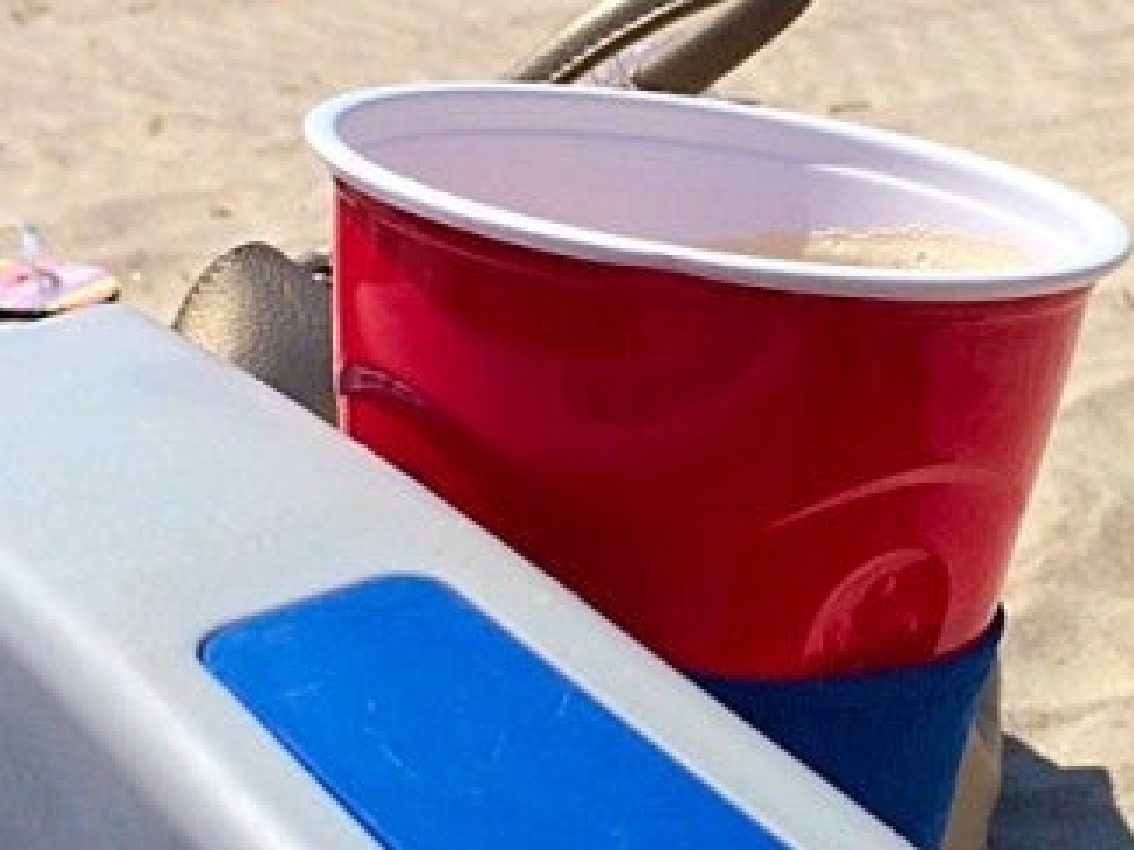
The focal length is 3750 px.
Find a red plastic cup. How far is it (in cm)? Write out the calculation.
Pixel: (708, 358)
Edge pixels: (337, 232), (1037, 470)
Apparent size = √((1037 − 337)² + (470 − 232)²) = 739 px
Real size ≈ 8.5 cm
Depth = focal length × real size ÷ apparent size = 3750 × 8.5 ÷ 739 = 43.1 cm
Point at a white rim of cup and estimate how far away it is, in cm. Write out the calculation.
Pixel: (726, 124)
Edge pixels: (306, 131), (1125, 250)
Apparent size = √((1125 − 306)² + (250 − 131)²) = 828 px
Real size ≈ 9.6 cm
Depth = focal length × real size ÷ apparent size = 3750 × 9.6 ÷ 828 = 43.5 cm
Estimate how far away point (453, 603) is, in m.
0.38
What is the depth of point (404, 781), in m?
0.36
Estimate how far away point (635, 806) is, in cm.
35.8
